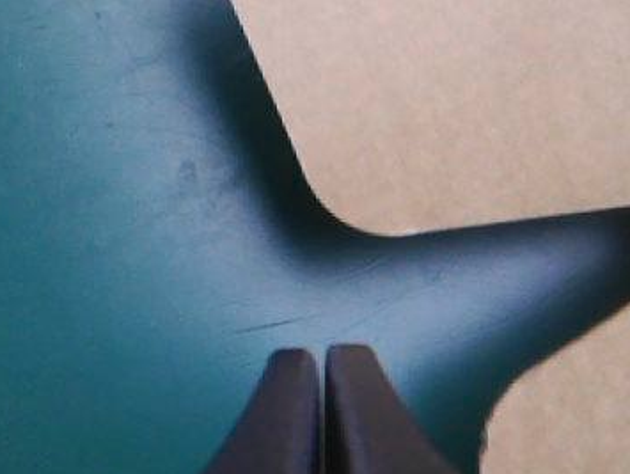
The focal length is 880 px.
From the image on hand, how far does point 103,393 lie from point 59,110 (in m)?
0.07

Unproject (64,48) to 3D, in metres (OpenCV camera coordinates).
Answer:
(-0.062, -0.047, 0.216)

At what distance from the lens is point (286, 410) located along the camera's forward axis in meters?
0.10

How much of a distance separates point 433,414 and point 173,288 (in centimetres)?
7.0

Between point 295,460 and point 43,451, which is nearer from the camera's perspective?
point 295,460

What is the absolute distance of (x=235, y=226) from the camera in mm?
216

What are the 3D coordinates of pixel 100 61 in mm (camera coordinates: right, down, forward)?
(-53, -44, 216)

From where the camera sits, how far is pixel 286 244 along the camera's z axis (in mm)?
217

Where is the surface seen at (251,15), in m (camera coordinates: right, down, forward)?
(-0.012, -0.042, 0.162)

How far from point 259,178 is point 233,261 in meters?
0.02

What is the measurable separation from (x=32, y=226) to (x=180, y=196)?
3.5 cm

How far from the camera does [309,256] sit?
0.22 meters

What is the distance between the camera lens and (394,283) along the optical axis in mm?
220

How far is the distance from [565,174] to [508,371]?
60 millimetres

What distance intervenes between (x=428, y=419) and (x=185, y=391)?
59 millimetres

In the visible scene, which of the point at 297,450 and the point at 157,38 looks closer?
the point at 297,450

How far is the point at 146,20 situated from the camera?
0.720ft

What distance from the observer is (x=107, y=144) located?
21.4cm

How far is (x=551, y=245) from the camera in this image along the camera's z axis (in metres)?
0.23

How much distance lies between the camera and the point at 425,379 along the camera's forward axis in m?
0.22
